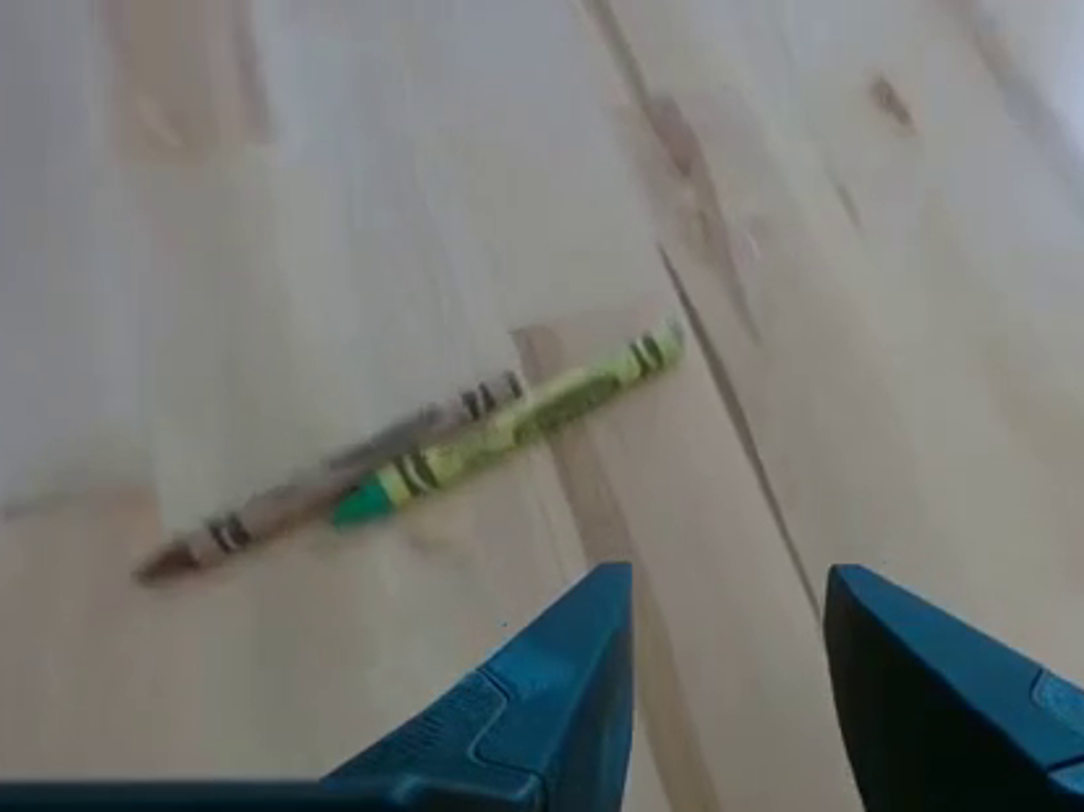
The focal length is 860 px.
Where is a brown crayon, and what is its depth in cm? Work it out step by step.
Location: (241, 526)
Edge pixels: (139, 579), (520, 383)
Span in pixels = √((520 - 139)² + (579 - 383)²) = 428 px
Actual span ≈ 9.4 cm
Depth = focal length · actual span / span in pixels = 860 · 9.4 / 428 = 18.9 cm
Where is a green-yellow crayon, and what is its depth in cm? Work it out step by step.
Location: (440, 466)
Edge pixels: (332, 517), (683, 341)
Span in pixels = √((683 - 332)² + (517 - 341)²) = 393 px
Actual span ≈ 9.2 cm
Depth = focal length · actual span / span in pixels = 860 · 9.2 / 393 = 20.1 cm
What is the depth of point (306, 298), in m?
0.214
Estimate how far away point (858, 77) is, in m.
0.257
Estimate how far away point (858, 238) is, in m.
0.232
